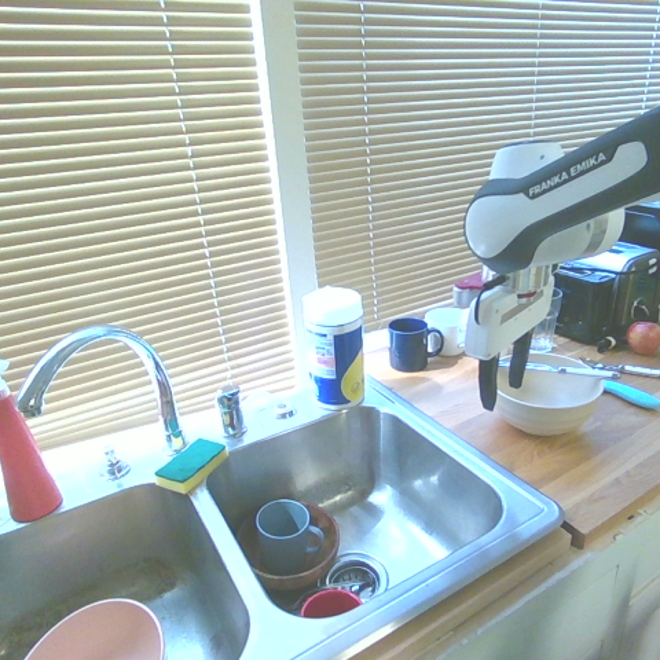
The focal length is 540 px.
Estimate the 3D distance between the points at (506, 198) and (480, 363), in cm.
26.1
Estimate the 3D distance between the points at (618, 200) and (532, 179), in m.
0.087
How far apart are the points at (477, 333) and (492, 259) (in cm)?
13.2
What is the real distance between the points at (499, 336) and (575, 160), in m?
0.271
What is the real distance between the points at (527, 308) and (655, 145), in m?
0.349
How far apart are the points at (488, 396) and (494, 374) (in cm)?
4.0
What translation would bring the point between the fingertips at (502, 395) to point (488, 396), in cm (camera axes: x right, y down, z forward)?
-3.1, -0.4, -4.5
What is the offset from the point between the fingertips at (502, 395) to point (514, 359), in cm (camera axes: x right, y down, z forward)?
2.2, -5.1, 1.5
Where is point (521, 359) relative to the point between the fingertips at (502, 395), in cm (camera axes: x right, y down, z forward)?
3.0, -5.2, 0.7
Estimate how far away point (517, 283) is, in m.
0.683
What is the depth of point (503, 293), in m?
0.682
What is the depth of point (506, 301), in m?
0.682
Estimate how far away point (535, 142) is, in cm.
63.0
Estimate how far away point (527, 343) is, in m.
0.789
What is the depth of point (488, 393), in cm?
74.4
